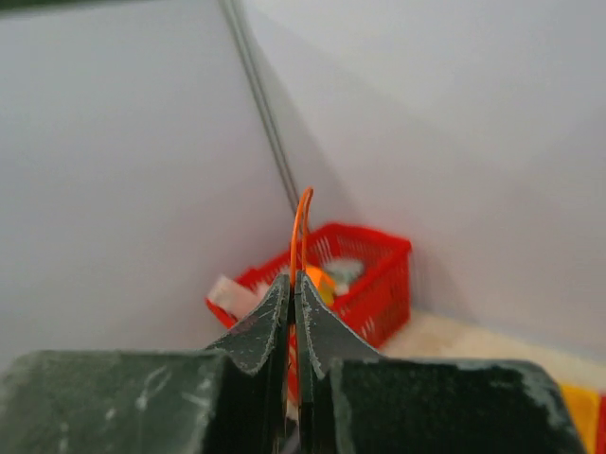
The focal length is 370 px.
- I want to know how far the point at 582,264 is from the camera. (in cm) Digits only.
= 68.2
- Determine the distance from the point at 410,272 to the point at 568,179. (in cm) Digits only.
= 45.6
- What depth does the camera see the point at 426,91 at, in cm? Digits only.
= 73.2
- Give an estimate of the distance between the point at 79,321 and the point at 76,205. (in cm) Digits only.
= 25.4
